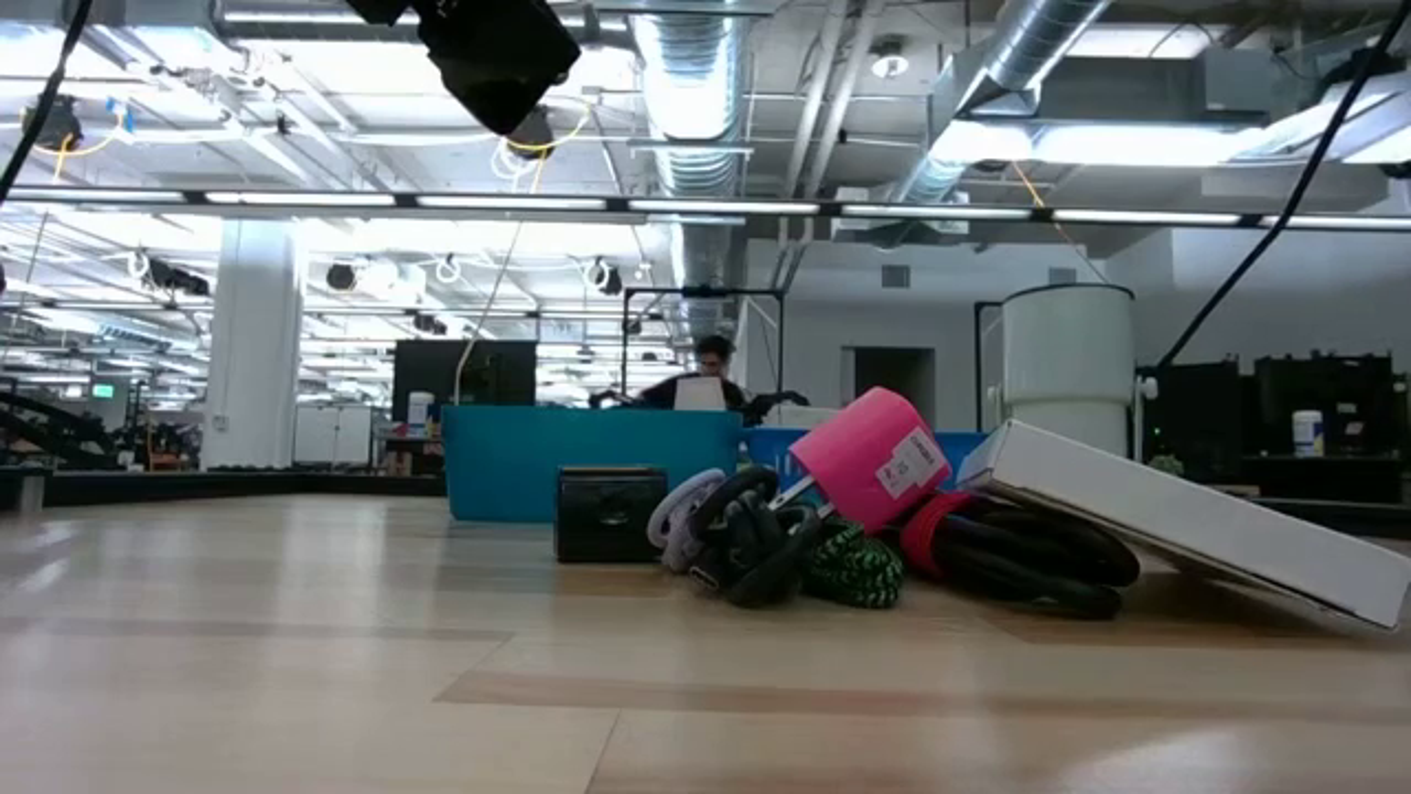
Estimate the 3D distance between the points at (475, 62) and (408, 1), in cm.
4.2
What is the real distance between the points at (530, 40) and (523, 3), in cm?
2.2
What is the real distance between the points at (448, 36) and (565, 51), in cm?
6.5
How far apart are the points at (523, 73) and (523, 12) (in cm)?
7.5
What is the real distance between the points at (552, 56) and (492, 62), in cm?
3.3
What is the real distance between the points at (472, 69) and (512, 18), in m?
0.028
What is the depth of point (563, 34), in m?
0.269
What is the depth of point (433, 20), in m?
0.306
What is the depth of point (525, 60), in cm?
27.6
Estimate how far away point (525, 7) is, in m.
0.282
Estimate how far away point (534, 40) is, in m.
0.273
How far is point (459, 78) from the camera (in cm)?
30.9
